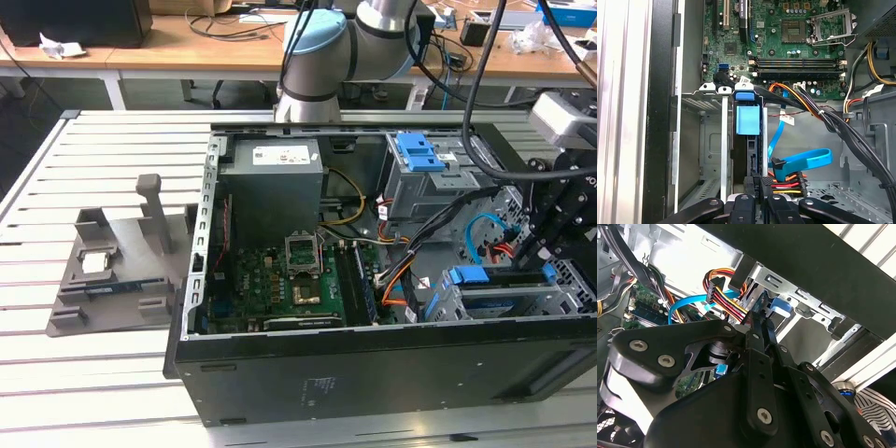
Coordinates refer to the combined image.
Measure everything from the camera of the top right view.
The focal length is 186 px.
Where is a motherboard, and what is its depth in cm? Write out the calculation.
Position in the image: (784, 42)
Edge pixels: (703, 50), (843, 50)
Apparent size = 843 - 703 = 140 px
Actual size ≈ 24.2 cm
Depth = focal length * actual size / apparent size = 186 * 24.2 / 140 = 32.2 cm
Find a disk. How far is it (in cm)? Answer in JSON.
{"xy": [749, 121], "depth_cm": 16.8}
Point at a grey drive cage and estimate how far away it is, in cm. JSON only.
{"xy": [711, 140], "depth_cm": 32.3}
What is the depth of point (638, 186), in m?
0.323
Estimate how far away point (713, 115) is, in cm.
32.5
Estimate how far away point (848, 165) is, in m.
0.265
